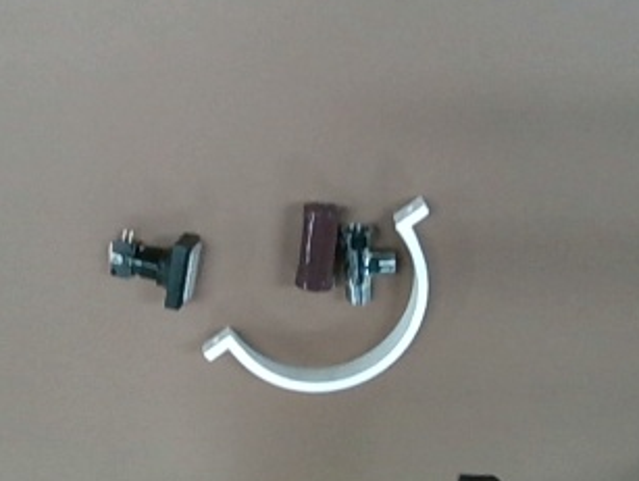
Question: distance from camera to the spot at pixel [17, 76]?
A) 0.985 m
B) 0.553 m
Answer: B)

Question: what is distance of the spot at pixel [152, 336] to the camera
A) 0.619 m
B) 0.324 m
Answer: A)

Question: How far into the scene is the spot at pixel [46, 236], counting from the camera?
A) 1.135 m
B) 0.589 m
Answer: B)

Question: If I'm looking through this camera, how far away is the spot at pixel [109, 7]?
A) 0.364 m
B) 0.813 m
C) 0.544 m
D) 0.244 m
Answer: C)

